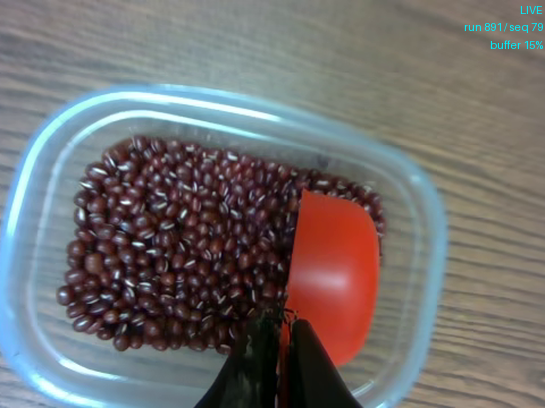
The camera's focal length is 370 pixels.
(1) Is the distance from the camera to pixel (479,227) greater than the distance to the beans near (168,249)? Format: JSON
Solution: {"value": true}
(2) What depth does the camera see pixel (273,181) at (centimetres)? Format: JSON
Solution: {"value_cm": 17.2}
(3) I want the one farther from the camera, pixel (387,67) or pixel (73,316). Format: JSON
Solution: {"value": "pixel (387,67)"}
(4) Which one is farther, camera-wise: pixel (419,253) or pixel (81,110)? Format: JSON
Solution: {"value": "pixel (419,253)"}
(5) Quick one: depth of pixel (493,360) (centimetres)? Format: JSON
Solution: {"value_cm": 22.7}
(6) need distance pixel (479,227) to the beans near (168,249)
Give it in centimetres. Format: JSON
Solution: {"value_cm": 18.6}
